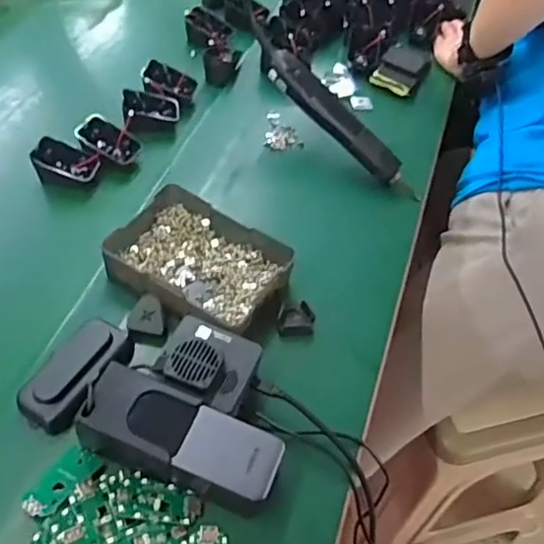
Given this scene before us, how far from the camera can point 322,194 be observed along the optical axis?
0.73 meters

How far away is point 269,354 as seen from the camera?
55.8 cm

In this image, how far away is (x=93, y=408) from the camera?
1.427ft

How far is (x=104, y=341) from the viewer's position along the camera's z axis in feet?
1.68

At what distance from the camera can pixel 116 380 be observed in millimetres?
456

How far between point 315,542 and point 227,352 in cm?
16.9

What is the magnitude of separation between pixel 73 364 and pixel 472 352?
0.46 metres

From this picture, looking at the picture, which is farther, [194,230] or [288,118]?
[288,118]

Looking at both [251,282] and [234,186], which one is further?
[234,186]

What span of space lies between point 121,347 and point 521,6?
0.62 m

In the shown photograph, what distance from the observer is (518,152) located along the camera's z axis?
71.2cm

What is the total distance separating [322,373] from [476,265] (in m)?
0.25

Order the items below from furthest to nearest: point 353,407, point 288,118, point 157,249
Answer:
point 288,118 > point 157,249 > point 353,407

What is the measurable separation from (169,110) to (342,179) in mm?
237

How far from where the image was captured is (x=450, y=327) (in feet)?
2.28

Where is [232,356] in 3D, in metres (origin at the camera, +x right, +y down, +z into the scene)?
(-0.034, 0.073, 0.495)

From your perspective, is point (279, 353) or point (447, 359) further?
point (447, 359)

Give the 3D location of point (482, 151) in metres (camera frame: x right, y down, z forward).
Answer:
(0.286, -0.163, 0.798)

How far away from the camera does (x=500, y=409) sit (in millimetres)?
723

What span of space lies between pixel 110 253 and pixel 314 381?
22.7cm

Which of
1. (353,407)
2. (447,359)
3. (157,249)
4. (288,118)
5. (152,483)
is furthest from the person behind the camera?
(288,118)

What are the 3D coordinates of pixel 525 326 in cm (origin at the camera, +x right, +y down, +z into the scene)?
(29.3, 6.4, 66.8)

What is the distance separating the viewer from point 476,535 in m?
1.15
